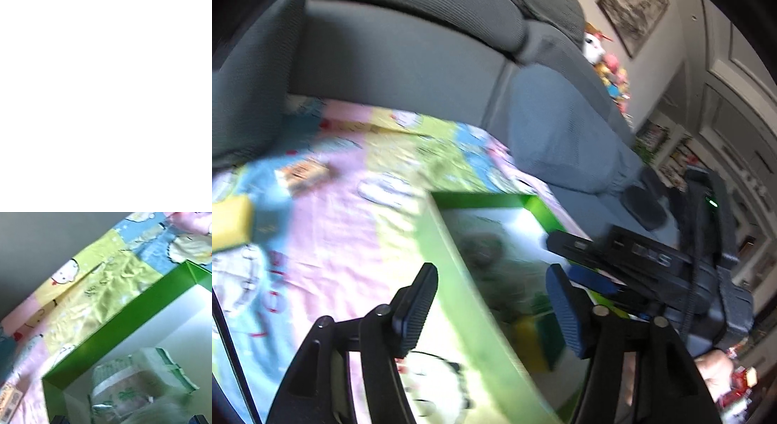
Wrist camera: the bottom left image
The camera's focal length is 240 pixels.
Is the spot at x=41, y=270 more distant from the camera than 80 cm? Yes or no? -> no
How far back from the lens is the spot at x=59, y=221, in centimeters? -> 54.0 cm, roughly.
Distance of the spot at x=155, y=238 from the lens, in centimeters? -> 48.5 cm, roughly.
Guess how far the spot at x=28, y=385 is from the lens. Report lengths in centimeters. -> Estimated at 40.3 cm.
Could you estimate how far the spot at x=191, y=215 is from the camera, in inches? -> The depth is 19.7 in.
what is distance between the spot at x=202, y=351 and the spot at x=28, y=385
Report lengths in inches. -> The distance is about 12.2 in.
